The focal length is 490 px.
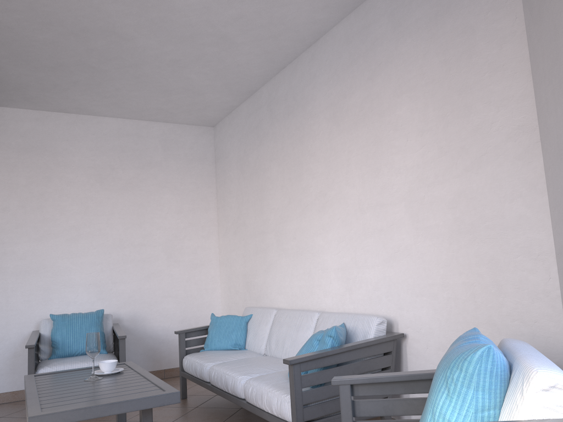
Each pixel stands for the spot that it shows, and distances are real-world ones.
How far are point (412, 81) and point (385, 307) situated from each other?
1439 millimetres

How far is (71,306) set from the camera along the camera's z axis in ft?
16.4

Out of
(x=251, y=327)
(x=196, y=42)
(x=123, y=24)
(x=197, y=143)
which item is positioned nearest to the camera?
(x=123, y=24)

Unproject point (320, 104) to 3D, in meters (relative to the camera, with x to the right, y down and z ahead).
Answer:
(0.31, -0.85, 3.89)

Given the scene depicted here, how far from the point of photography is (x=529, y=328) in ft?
7.50

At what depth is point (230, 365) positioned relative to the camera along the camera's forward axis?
11.8ft

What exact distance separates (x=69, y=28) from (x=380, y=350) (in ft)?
10.1

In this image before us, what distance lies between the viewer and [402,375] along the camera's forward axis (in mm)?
1974

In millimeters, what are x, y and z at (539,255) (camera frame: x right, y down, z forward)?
(1187, 206, 2242)

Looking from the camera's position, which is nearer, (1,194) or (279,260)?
(279,260)

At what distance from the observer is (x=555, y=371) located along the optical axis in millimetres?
1275

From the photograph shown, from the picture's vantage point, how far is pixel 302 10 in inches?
136

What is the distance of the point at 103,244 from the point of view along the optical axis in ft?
17.1

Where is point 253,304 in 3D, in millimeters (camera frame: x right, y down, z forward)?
(-282, 946, 4950)

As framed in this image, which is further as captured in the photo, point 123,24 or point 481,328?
point 123,24

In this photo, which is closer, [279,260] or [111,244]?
[279,260]

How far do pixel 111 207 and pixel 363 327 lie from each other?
11.1 feet

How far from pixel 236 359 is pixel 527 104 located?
2815 mm

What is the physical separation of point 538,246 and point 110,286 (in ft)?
14.0

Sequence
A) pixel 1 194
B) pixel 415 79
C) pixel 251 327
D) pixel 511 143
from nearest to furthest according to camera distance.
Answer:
pixel 511 143 < pixel 415 79 < pixel 251 327 < pixel 1 194

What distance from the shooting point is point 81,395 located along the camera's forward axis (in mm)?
2626

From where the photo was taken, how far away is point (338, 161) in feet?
12.0

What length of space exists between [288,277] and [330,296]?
658mm
